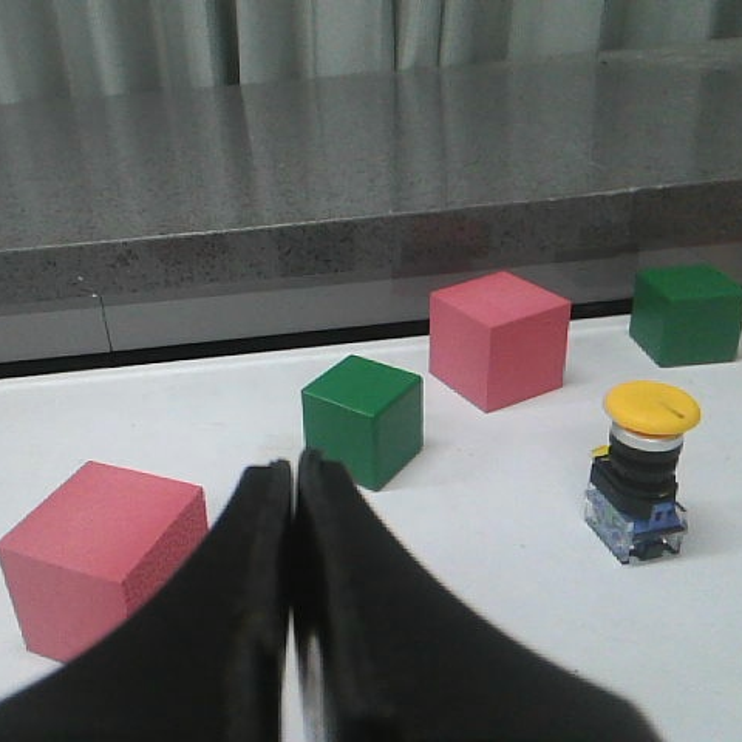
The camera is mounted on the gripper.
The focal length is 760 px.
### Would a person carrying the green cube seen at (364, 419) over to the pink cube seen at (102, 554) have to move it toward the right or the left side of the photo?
left

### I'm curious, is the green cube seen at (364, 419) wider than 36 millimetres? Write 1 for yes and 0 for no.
1

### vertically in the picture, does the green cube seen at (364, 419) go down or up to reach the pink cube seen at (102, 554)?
down

